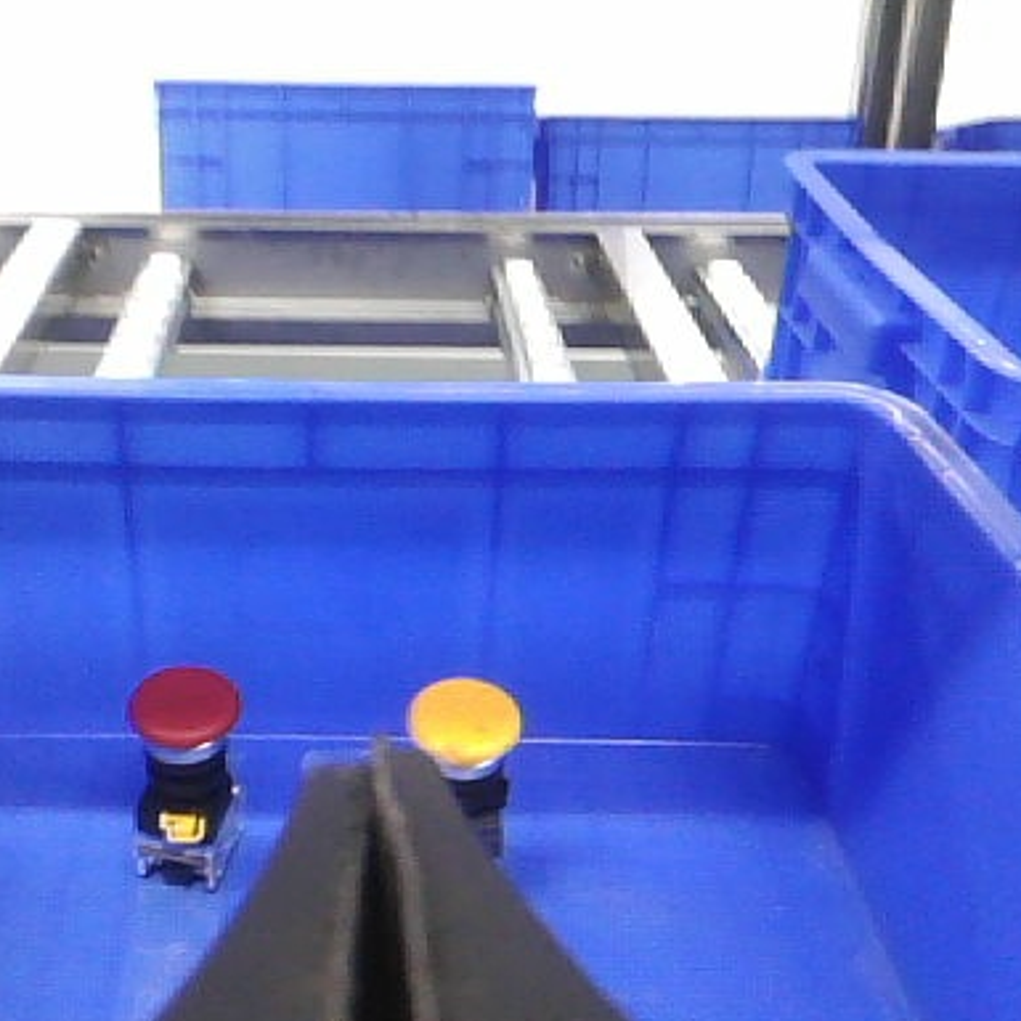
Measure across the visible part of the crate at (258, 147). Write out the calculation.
True size ≈ 39.0 cm
Edge pixels: (162, 145), (530, 150)
Size in the image = √((530 - 162)² + (150 - 145)²) = 368 px
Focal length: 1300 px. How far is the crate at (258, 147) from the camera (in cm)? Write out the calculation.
Distance = focal length · true size / size in the image = 1300 · 39.0 / 368 = 137.8 cm
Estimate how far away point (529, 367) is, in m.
0.88
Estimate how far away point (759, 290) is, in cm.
106.2
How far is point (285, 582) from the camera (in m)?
0.50
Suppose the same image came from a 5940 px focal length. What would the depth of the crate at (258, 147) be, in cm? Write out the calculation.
Distance = focal length · true size / size in the image = 5940 · 39.0 / 368 = 629.5 cm
